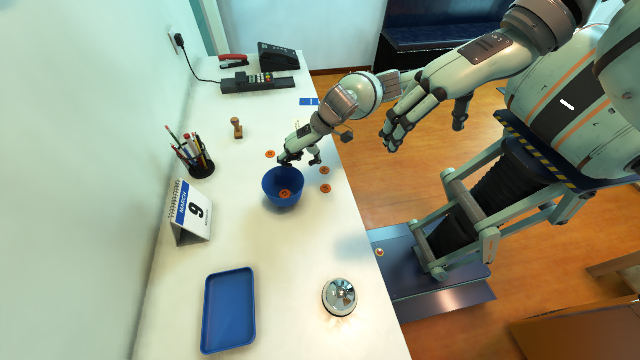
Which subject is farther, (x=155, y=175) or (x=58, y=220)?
(x=155, y=175)

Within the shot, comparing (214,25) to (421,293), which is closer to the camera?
(421,293)

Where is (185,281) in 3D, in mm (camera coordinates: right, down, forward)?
(-328, 248, 567)

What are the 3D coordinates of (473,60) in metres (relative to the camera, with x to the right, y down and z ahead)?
(0.160, -0.125, 0.243)

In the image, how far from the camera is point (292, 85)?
1.087 meters

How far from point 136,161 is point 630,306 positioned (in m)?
1.592

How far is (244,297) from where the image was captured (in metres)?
0.546

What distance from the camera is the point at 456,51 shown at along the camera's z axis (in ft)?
0.856

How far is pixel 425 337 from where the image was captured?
1.246 meters

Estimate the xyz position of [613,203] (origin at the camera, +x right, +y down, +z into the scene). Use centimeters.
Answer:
(228.1, 18.3, 180.5)

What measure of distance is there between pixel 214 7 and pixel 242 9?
30.1 centimetres

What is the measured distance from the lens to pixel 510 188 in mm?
700

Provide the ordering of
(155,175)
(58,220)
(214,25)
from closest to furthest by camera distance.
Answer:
(58,220)
(155,175)
(214,25)

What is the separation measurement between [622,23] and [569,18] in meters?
0.038

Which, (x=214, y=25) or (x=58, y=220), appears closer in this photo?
(x=58, y=220)

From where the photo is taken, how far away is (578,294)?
139.6cm

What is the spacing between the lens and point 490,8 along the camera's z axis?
8.502ft

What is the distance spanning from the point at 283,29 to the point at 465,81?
2.643 meters

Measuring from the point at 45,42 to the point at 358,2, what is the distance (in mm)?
2635

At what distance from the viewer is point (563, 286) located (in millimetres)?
1422

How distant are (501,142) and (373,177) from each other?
4.069 feet

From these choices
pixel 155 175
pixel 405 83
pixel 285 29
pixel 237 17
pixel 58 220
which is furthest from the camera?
pixel 285 29

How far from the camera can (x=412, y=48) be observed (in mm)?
2346
